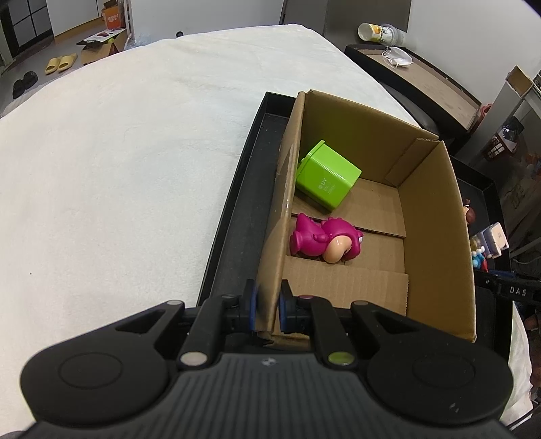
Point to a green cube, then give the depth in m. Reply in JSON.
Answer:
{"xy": [326, 179], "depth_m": 0.209}

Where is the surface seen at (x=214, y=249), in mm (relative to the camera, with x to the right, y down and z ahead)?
(-41, 18, 191)

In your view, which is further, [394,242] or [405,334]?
[394,242]

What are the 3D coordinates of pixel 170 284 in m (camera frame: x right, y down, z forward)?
(-0.083, 0.050, 0.199)

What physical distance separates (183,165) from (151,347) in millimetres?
226

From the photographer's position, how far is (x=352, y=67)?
40.9 centimetres

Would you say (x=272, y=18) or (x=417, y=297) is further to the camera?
(x=272, y=18)

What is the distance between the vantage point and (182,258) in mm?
211

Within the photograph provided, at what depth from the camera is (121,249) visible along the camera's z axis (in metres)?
0.205

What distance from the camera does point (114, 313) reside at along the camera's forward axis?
178 millimetres

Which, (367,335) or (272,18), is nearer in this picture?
(367,335)

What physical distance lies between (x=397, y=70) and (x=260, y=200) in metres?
0.600

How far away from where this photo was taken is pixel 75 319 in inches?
6.59

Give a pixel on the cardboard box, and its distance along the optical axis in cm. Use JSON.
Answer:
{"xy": [436, 216], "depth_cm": 19.1}

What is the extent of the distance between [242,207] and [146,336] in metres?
0.181

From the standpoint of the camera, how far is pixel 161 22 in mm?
903

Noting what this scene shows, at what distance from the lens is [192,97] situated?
0.307 m

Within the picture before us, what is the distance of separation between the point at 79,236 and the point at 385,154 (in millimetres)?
321

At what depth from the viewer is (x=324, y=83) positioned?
0.365 metres

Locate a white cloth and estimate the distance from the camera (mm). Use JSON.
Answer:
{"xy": [118, 152], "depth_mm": 253}
